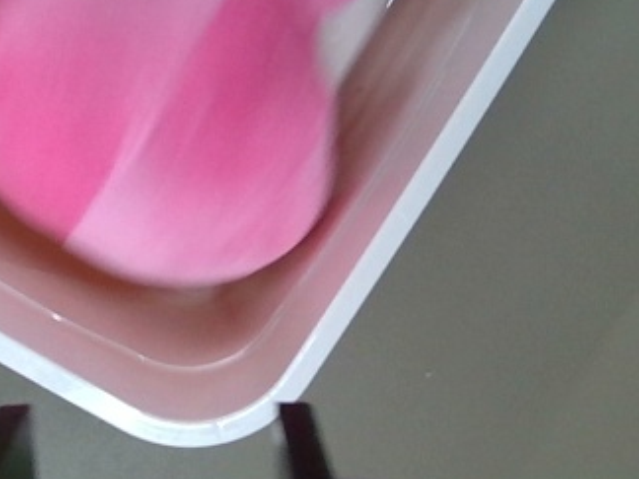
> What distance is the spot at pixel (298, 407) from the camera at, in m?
0.165
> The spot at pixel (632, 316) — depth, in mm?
515
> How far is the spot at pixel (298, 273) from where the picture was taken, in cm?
38.0
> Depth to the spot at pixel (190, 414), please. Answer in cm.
32.9
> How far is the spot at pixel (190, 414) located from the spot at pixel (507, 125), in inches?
10.4
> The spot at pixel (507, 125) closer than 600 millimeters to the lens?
yep
